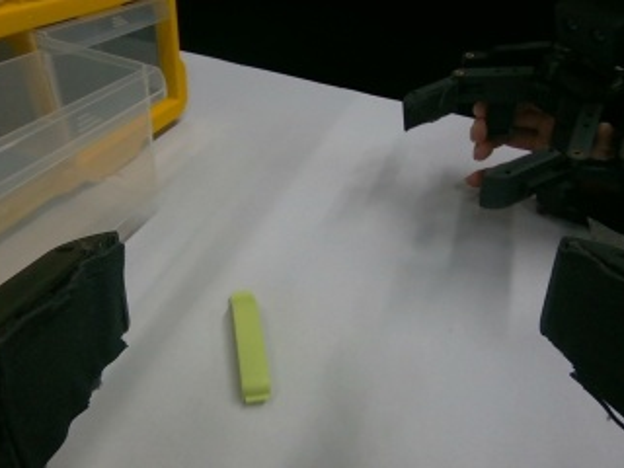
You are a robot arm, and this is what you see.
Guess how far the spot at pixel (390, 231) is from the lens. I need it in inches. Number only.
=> 11.9
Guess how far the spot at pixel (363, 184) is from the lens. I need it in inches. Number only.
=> 13.5
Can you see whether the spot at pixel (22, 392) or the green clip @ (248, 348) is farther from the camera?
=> green clip @ (248, 348)
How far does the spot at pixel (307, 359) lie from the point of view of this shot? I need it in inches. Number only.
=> 8.5
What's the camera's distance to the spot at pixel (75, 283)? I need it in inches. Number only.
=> 2.8
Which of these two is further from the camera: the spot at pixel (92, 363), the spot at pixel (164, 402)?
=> spot at pixel (164, 402)
